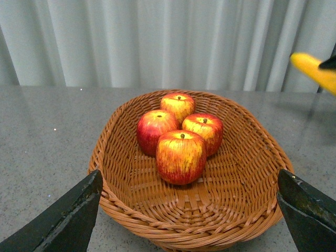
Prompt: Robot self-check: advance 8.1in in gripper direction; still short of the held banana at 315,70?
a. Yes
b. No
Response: a

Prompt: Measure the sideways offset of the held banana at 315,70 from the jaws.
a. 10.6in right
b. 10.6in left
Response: a

